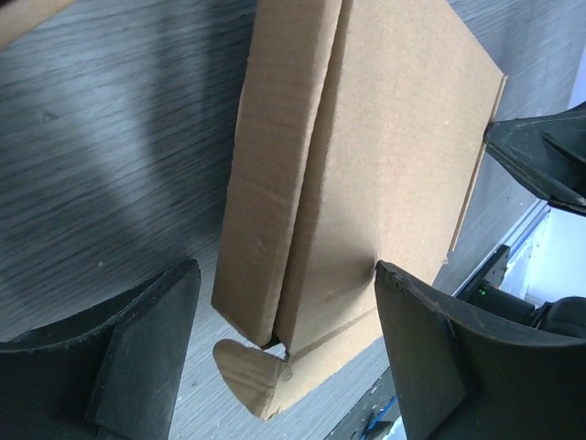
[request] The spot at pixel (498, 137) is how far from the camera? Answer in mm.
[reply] Approximately 242 millimeters
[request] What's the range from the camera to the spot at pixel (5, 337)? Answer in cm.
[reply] Approximately 11.4 centimeters
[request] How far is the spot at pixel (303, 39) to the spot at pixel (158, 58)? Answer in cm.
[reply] Approximately 5.3 centimeters
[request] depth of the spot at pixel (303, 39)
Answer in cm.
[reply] Approximately 9.5 centimeters
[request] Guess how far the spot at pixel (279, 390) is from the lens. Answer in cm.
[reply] Approximately 12.3 centimeters
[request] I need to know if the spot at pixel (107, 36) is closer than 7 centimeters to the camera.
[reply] No
